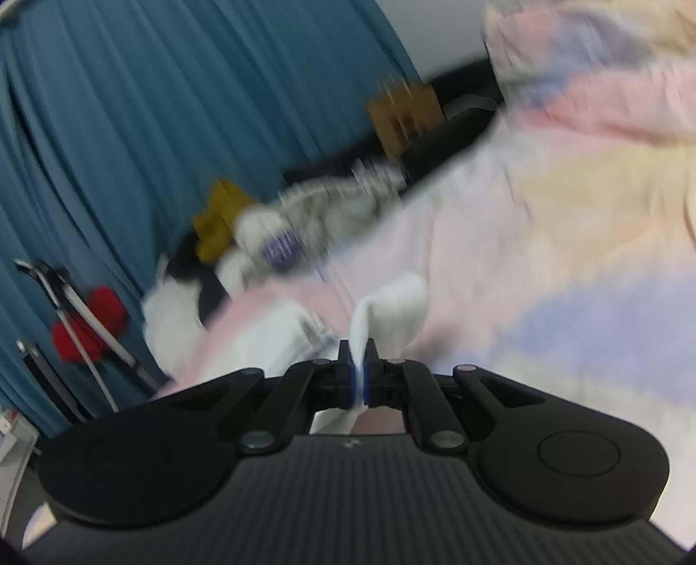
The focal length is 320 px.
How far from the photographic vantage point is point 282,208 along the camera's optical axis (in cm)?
96.3

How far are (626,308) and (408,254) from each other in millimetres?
243

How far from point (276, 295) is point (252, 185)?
3.544 ft

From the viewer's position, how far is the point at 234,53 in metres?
1.166

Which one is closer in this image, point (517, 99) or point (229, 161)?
point (517, 99)

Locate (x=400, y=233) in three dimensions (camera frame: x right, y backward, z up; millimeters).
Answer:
(59, -407, 50)

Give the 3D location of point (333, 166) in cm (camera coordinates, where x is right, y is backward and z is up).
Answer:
(-8.7, -131.9, 45.1)

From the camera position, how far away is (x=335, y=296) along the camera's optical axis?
372 millimetres

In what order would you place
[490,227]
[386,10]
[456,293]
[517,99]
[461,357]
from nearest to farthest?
1. [461,357]
2. [456,293]
3. [490,227]
4. [517,99]
5. [386,10]

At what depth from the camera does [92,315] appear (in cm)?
93.1

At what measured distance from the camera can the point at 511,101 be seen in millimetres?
657

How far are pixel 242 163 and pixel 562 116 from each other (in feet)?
4.097

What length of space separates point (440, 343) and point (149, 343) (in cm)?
101.9

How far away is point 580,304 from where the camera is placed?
21.3cm

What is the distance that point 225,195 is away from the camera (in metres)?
1.071

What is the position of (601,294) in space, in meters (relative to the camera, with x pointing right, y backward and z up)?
(0.199, -0.206, -0.018)

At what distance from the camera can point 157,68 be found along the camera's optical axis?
102.7cm

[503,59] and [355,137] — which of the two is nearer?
[503,59]

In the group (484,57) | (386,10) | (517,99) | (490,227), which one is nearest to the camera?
(490,227)

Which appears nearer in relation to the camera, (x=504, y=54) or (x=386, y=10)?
(x=504, y=54)

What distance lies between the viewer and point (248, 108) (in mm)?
1268

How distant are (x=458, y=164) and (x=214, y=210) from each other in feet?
2.786

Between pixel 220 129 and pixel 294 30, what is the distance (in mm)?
624
